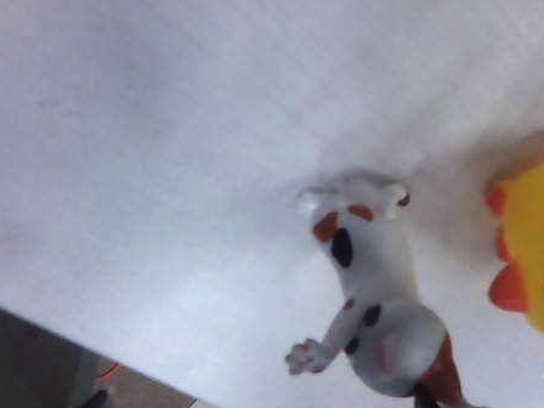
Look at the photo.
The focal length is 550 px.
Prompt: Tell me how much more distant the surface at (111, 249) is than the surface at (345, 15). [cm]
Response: The surface at (111, 249) is 2.9 cm farther back.

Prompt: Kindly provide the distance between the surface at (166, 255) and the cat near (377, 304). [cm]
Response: Around 5.9 cm.

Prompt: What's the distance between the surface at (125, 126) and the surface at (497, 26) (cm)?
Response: Roughly 8.3 cm in a straight line.

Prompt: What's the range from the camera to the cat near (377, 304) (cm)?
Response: I'd estimate 10.5 cm.

